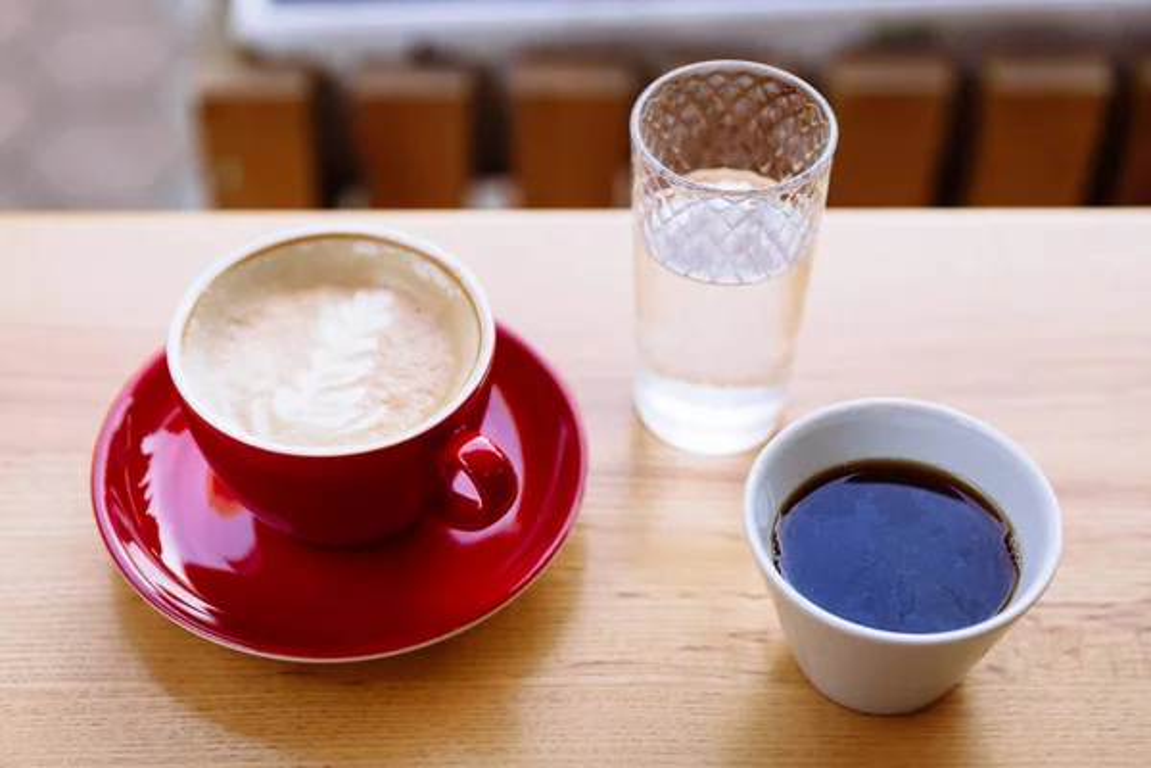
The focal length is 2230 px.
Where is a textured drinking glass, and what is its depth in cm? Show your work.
Pixel: (724, 246)
Edge pixels: (704, 450), (739, 62)
Apparent span = √((739 - 704)² + (450 - 62)²) = 390 px
Real span ≈ 12.3 cm
Distance from the camera = focal length · real span / apparent span = 2230 · 12.3 / 390 = 70.3 cm
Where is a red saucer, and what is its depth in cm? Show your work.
Pixel: (330, 582)
Edge pixels: (104, 540), (576, 513)
Apparent span = √((576 - 104)² + (540 - 513)²) = 473 px
Real span ≈ 14.2 cm
Distance from the camera = focal length · real span / apparent span = 2230 · 14.2 / 473 = 66.9 cm
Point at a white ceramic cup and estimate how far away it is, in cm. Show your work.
Pixel: (925, 442)
Edge pixels: (868, 711), (925, 404)
Apparent span = √((925 - 868)² + (711 - 404)²) = 312 px
Real span ≈ 8.9 cm
Distance from the camera = focal length · real span / apparent span = 2230 · 8.9 / 312 = 63.6 cm
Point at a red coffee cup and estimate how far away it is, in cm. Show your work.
Pixel: (367, 469)
Edge pixels: (171, 373), (516, 484)
Apparent span = √((516 - 171)² + (484 - 373)²) = 362 px
Real span ≈ 10.4 cm
Distance from the camera = focal length · real span / apparent span = 2230 · 10.4 / 362 = 64.1 cm
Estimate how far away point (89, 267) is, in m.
0.78
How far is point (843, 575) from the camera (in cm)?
63.6
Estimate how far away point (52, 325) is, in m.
0.76
